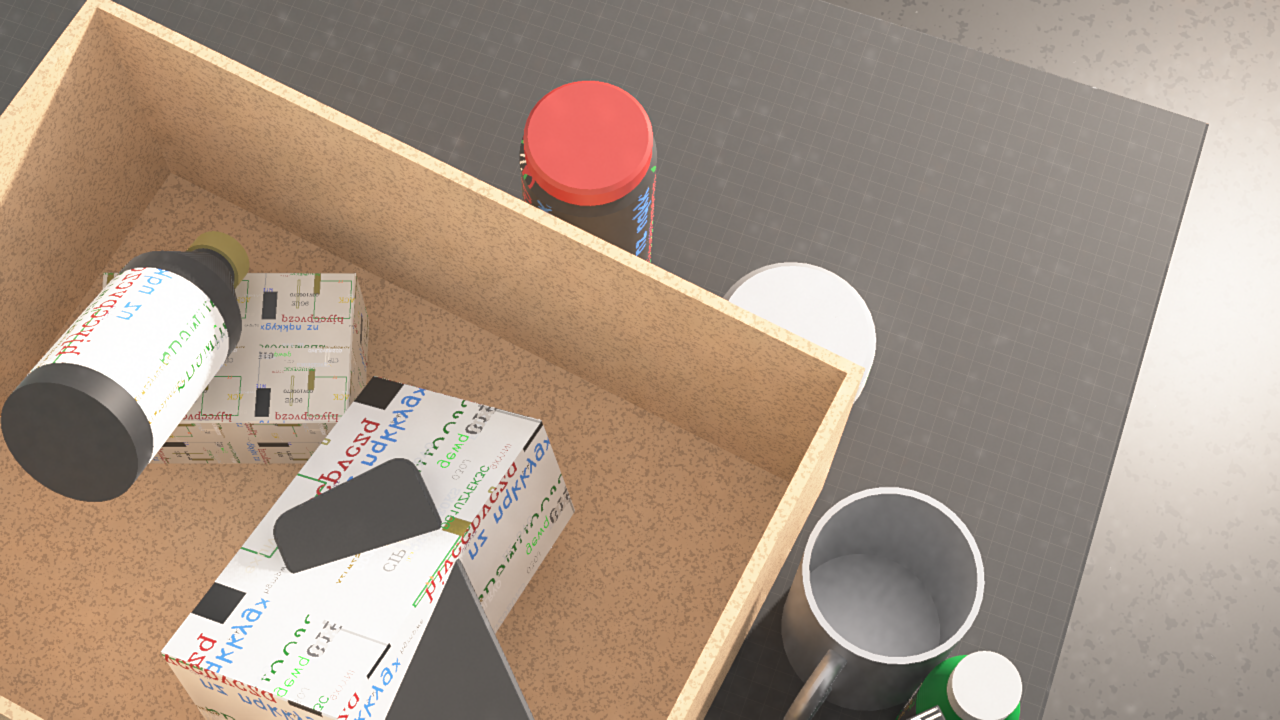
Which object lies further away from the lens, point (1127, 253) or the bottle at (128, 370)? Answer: That would be point (1127, 253).
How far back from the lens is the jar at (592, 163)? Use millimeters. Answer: 885mm or so.
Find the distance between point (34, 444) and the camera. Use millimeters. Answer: Depth: 823mm.
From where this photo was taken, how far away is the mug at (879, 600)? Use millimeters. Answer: 960mm from the camera.
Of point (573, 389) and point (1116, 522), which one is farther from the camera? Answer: Point (1116, 522) is more distant.
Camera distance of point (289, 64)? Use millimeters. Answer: Around 1072mm.
